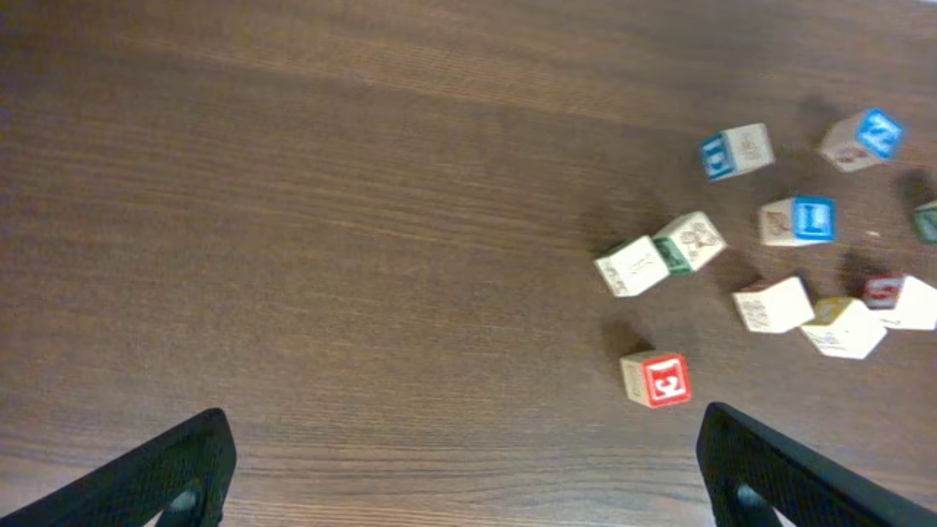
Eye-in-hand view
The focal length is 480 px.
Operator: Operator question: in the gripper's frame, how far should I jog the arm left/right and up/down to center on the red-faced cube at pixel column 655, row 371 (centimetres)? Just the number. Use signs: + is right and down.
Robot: +12.0, +12.4
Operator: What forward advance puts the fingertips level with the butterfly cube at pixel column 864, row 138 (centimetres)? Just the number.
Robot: 27.7
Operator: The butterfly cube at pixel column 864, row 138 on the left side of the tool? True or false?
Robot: False
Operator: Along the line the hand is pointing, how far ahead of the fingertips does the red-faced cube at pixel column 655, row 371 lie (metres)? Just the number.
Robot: 0.174
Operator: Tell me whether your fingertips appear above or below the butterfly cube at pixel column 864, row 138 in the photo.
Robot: Below
